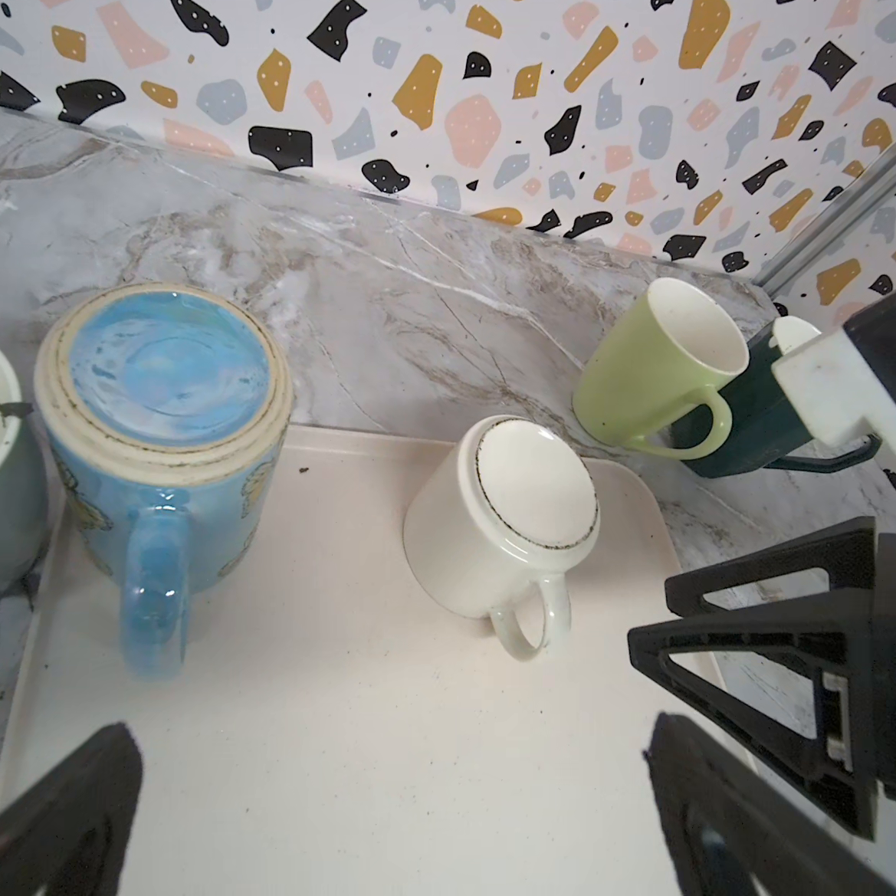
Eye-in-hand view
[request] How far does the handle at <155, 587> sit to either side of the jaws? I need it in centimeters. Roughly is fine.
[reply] Something like 8 centimeters left.
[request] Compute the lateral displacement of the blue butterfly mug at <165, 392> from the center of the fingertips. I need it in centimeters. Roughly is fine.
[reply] 8 centimeters left, more or less.
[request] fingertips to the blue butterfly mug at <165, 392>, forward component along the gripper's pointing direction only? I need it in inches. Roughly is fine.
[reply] 4 inches ahead.
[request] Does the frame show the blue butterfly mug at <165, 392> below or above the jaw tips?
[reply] In the frame, the blue butterfly mug at <165, 392> is above the jaw tips.
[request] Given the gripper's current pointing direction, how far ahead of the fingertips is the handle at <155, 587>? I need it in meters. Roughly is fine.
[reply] Something like 0.06 meters.
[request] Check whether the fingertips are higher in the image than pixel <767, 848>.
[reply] Yes.
